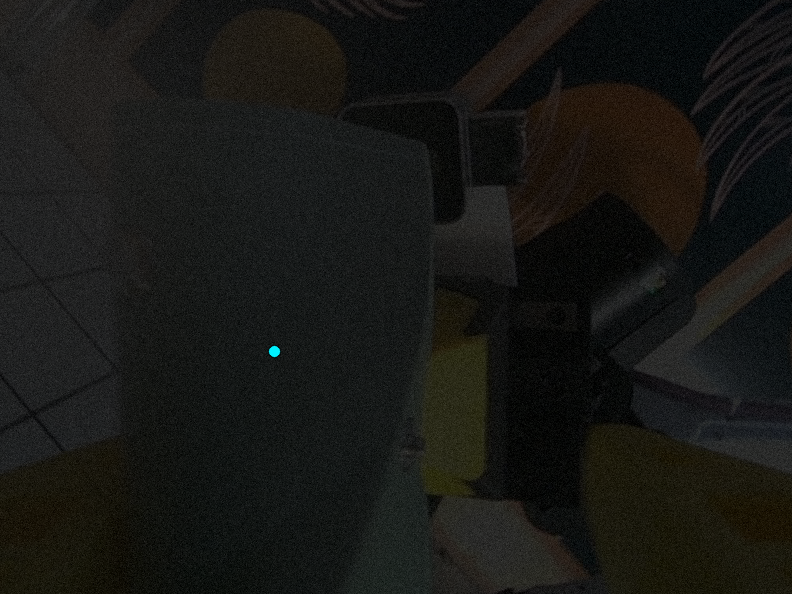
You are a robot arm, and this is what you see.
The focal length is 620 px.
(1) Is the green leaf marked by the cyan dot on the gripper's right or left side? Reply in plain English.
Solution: Left, I think.
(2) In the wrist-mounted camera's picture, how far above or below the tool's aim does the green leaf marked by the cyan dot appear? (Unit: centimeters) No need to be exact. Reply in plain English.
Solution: That's 3 cm up, gripper frame.
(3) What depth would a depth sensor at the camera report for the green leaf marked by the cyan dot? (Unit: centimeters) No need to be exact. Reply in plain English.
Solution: Roughly 6 cm.
